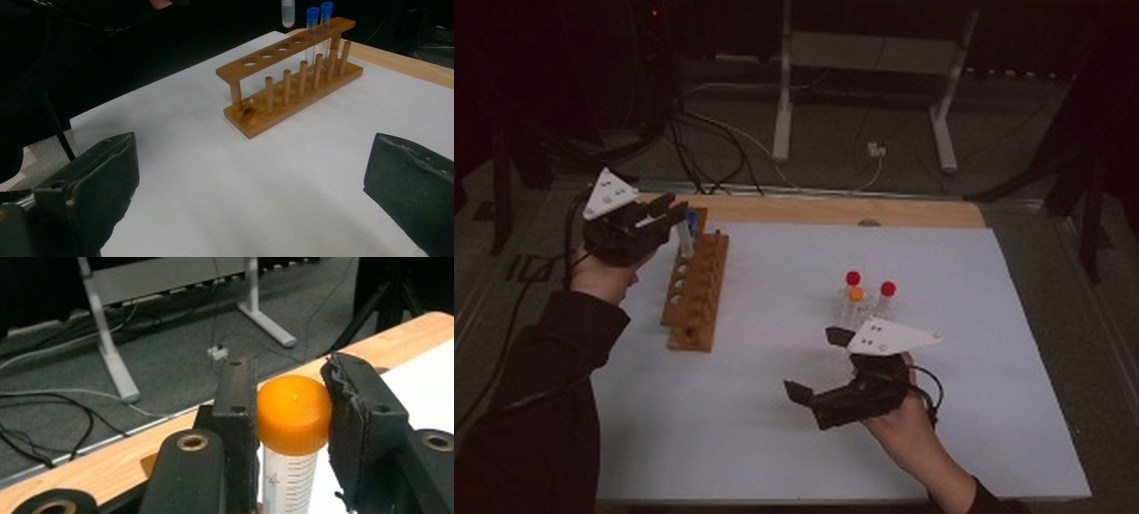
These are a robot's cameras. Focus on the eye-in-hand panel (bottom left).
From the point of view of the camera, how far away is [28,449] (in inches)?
51.54

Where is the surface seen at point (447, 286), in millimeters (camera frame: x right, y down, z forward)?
(756, -337, 1187)

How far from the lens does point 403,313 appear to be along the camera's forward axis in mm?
1579

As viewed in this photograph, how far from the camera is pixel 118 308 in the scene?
2.05m

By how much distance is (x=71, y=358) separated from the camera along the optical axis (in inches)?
69.08

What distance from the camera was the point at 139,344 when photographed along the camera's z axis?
180.9cm

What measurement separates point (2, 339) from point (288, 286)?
156.6 cm

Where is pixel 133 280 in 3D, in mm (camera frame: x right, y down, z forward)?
(-397, -453, 1607)

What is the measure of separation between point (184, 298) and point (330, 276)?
0.95 metres

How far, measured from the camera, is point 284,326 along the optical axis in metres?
1.85

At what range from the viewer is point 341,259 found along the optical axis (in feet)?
8.45

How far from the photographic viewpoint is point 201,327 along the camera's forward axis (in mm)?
1899

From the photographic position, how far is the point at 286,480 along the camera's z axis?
0.10 meters

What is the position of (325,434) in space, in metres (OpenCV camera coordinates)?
(0.024, 0.012, 0.088)

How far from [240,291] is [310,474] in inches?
87.18

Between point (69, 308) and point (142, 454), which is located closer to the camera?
point (142, 454)

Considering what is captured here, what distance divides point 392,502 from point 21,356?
1.98m

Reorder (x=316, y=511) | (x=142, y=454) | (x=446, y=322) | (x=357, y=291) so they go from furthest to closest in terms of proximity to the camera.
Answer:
(x=357, y=291) > (x=446, y=322) > (x=142, y=454) > (x=316, y=511)

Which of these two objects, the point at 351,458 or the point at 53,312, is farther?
the point at 53,312

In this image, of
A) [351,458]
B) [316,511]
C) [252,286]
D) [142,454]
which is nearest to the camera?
[351,458]

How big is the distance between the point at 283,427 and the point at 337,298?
2.13 meters

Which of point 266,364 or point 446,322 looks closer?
point 446,322

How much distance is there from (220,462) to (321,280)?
241.1 centimetres
